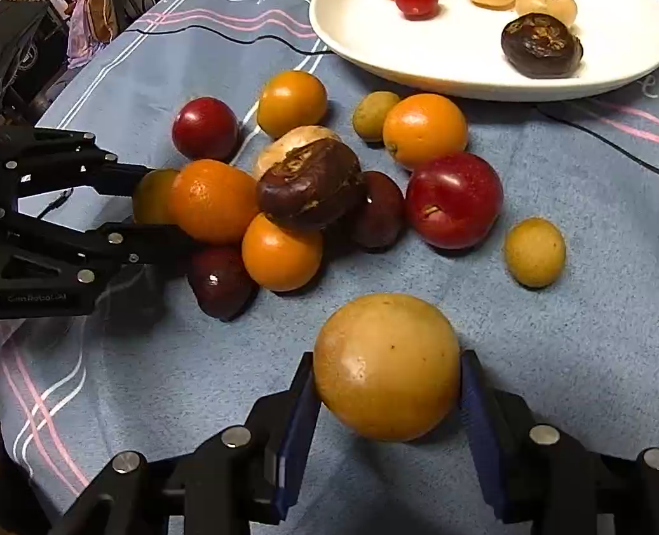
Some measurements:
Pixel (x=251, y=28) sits 30.2 cm from the camera.
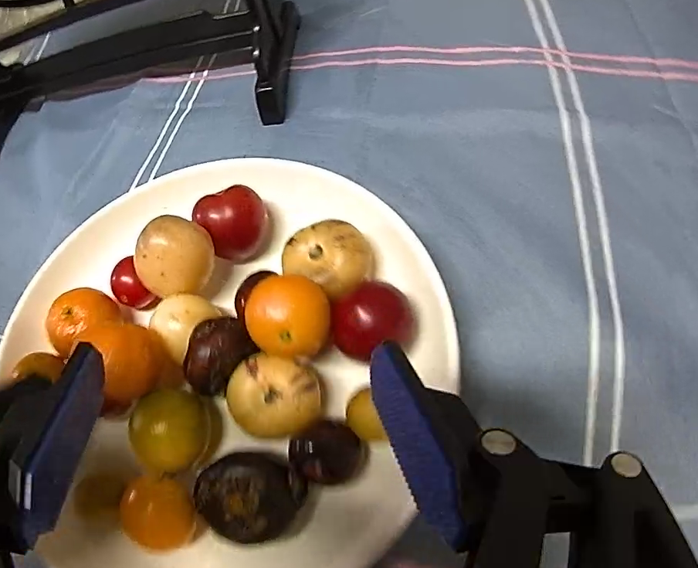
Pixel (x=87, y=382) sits 9.4 cm from the camera.
